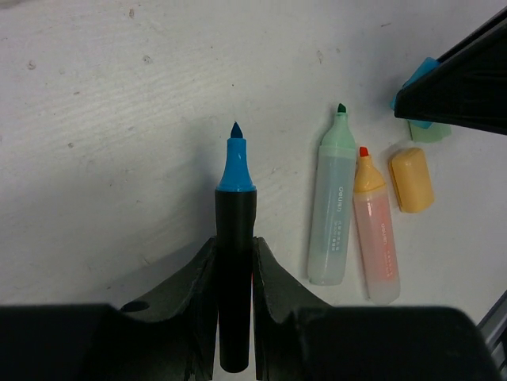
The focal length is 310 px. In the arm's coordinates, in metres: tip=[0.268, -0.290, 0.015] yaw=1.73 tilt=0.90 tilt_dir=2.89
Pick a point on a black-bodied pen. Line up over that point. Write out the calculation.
Black-bodied pen: at (235, 270)
Where the gripper would land: (233, 240)
Error right in the picture ≈ -0.012 m
Error up in the picture ≈ -0.005 m
Picture right, in the arm's axes = (cos(yaw), sin(yaw)) = (cos(1.73), sin(1.73)) = (-0.159, 0.987)
Picture up, in the arm's axes = (-sin(yaw), cos(yaw)) = (-0.987, -0.159)
Move = error right × picture right + error up × picture up = -0.012 × (-0.159, 0.987) + (-0.005) × (-0.987, -0.159) = (0.007, -0.011) m
Goal = tip + move = (0.268, -0.290) + (0.007, -0.011) = (0.275, -0.301) m
Length of the move = √(0.007² + (-0.011)²) = 0.013 m
Lined up before the move (within 0.02 m)? 0.013 < 0.02, so yes
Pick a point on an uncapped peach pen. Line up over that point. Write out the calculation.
Uncapped peach pen: at (376, 237)
Where the gripper would land: (233, 240)
Error right in the picture ≈ 0.092 m
Error up in the picture ≈ -0.005 m
Picture right, in the arm's axes = (cos(yaw), sin(yaw)) = (cos(1.73), sin(1.73)) = (-0.159, 0.987)
Picture up, in the arm's axes = (-sin(yaw), cos(yaw)) = (-0.987, -0.159)
Move = error right × picture right + error up × picture up = 0.092 × (-0.159, 0.987) + (-0.005) × (-0.987, -0.159) = (-0.010, 0.092) m
Goal = tip + move = (0.268, -0.290) + (-0.010, 0.092) = (0.258, -0.198) m
Length of the move = √((-0.010)² + 0.092²) = 0.093 m
Lined up before the move (within 0.02 m)? 0.093 ≥ 0.02, so no
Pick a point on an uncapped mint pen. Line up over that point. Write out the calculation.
Uncapped mint pen: at (333, 210)
Where the gripper would land: (233, 240)
Error right in the picture ≈ 0.055 m
Error up in the picture ≈ 0.013 m
Picture right, in the arm's axes = (cos(yaw), sin(yaw)) = (cos(1.73), sin(1.73)) = (-0.159, 0.987)
Picture up, in the arm's axes = (-sin(yaw), cos(yaw)) = (-0.987, -0.159)
Move = error right × picture right + error up × picture up = 0.055 × (-0.159, 0.987) + 0.013 × (-0.987, -0.159) = (-0.022, 0.052) m
Goal = tip + move = (0.268, -0.290) + (-0.022, 0.052) = (0.246, -0.238) m
Length of the move = √((-0.022)² + 0.052²) = 0.056 m
Lined up before the move (within 0.02 m)? 0.056 ≥ 0.02, so no
